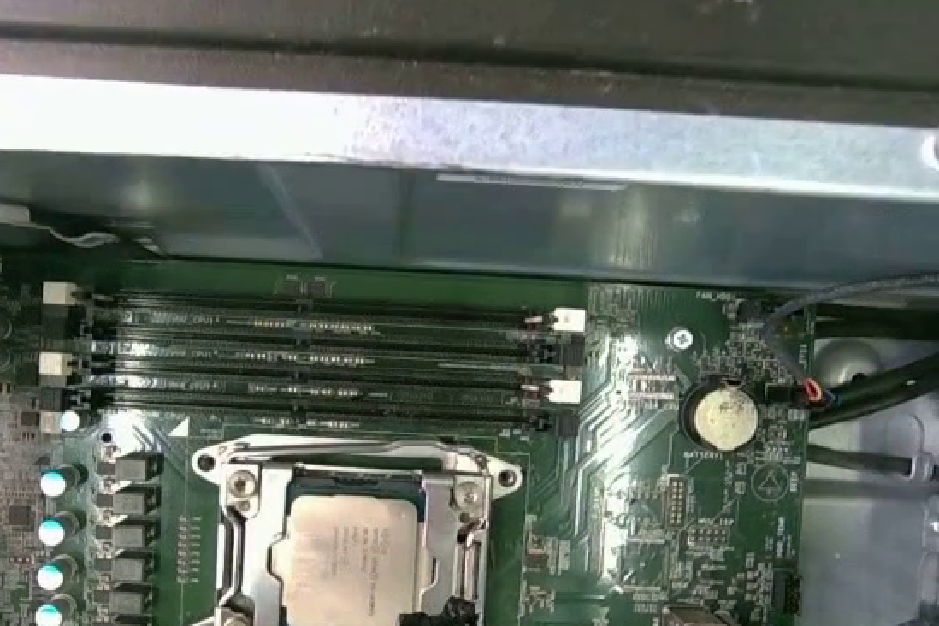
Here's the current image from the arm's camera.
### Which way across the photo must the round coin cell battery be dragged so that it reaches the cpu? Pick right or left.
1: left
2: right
1

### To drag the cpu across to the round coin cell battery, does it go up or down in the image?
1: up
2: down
1

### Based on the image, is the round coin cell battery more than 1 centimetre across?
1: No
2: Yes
2

